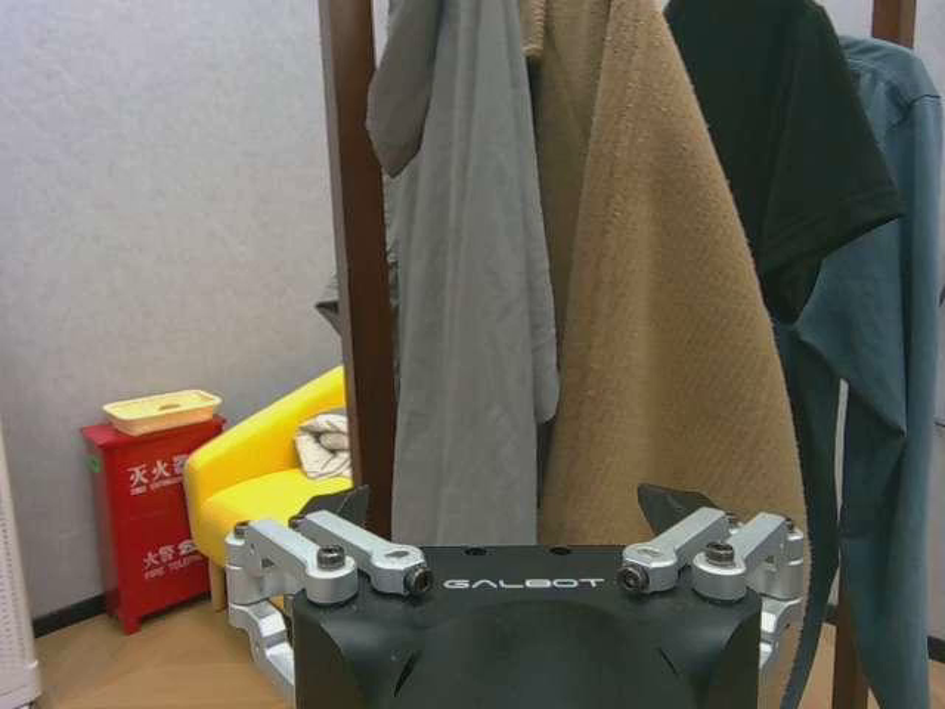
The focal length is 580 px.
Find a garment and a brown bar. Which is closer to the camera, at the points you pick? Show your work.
Garment: at (451, 129), depth ~ 35.9 cm
Brown bar: at (346, 25), depth ~ 44.6 cm
Comparison: 35.9 < 44.6
Closer: garment
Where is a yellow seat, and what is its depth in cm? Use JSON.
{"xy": [244, 476], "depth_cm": 175.4}
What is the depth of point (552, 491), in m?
0.366
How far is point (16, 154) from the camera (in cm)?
152.9
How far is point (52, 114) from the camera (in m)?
1.574
